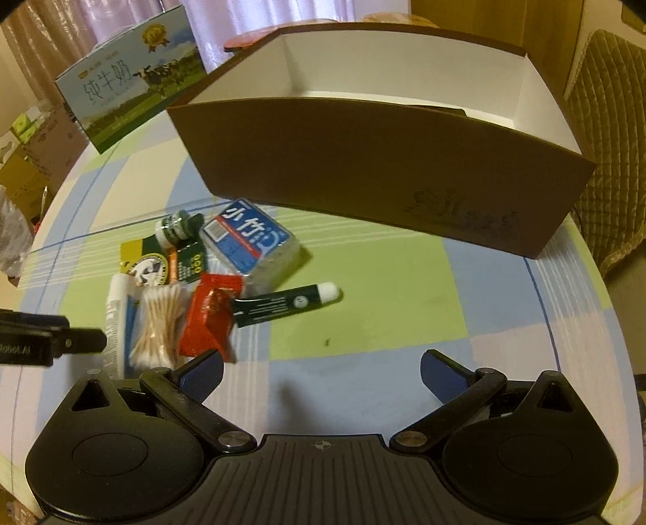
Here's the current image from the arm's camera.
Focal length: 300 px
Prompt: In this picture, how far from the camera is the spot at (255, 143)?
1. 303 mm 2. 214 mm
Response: 2

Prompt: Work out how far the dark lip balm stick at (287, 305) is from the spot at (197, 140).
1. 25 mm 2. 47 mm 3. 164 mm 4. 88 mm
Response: 3

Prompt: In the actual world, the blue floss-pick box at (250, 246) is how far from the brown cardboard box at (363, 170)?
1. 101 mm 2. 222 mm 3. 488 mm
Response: 1

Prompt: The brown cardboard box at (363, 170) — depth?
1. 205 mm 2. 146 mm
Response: 1

